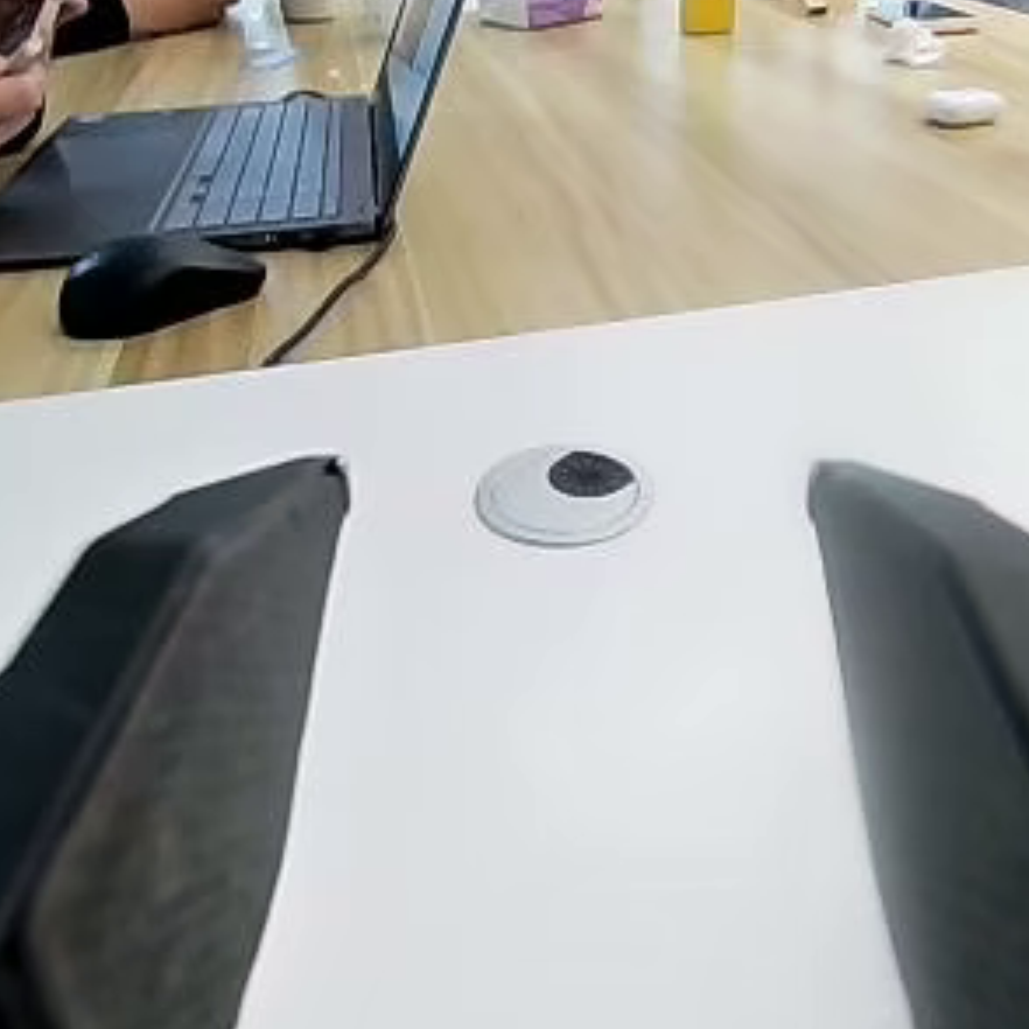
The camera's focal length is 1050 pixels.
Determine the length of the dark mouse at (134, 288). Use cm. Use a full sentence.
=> Taking its longest dimension, the dark mouse at (134, 288) measures about 7.7 centimeters.
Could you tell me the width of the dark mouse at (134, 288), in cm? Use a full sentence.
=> The breadth of the dark mouse at (134, 288) is about 4.0 centimeters.
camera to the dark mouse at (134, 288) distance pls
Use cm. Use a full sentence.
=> The distance between the lens and the dark mouse at (134, 288) is 46.0 centimeters.
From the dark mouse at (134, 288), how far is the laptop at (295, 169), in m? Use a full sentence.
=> As the crow flies, the dark mouse at (134, 288) to the laptop at (295, 169) is 0.194 meters.
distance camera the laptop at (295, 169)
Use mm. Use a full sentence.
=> From where the picture was taken, the laptop at (295, 169) is about 632 millimeters away.
